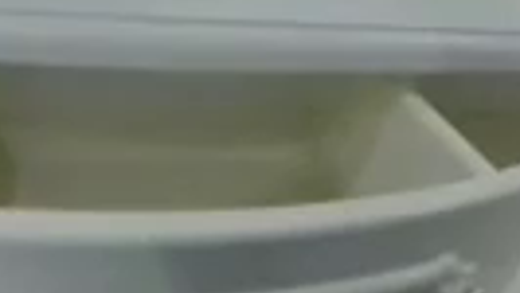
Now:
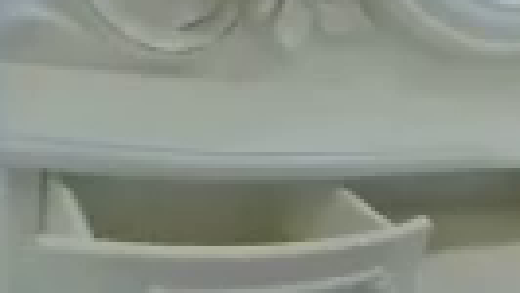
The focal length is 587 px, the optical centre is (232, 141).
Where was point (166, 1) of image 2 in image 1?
out of view
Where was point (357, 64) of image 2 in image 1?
out of view
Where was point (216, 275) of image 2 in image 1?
[70, 269]
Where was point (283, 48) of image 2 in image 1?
out of view
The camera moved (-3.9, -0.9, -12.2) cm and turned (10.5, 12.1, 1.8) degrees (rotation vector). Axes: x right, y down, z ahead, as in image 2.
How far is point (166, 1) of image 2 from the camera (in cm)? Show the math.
In image 1: out of view, so can't triangulate
Depth ≈ 35.5 cm
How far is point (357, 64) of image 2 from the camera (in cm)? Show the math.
In image 1: out of view, so can't triangulate
Depth ≈ 43.6 cm
